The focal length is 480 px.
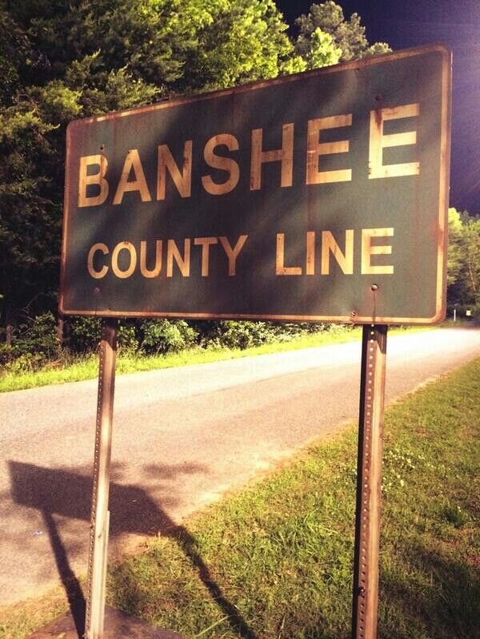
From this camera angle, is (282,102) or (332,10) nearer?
(282,102)

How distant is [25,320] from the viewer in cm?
1322

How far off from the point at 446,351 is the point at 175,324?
421 inches

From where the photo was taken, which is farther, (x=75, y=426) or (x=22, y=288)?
(x=22, y=288)

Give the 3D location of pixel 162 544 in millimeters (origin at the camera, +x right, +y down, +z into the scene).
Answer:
(-546, 1594, 3367)

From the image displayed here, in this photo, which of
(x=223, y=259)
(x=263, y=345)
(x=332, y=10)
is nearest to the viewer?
(x=223, y=259)

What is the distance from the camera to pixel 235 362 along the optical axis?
13.8 metres

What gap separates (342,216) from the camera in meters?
1.67

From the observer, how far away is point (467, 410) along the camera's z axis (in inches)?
306

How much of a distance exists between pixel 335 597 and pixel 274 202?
2.33m

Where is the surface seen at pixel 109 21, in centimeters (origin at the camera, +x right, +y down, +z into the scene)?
(-342, -779, 1244)

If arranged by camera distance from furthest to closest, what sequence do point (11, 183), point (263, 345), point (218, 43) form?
point (263, 345), point (218, 43), point (11, 183)

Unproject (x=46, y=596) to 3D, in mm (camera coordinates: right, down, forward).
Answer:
(-1130, 1622, 2783)

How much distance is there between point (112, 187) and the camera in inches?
86.0

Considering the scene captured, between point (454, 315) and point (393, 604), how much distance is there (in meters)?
59.7

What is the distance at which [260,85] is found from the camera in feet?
6.16

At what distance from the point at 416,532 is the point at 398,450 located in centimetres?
198

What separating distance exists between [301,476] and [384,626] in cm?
211

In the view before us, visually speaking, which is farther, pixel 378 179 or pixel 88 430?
pixel 88 430

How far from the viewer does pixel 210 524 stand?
12.0 ft

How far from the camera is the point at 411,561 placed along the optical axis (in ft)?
10.4

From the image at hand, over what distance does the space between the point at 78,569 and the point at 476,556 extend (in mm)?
2665

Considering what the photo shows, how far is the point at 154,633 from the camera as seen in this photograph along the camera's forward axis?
7.98 ft
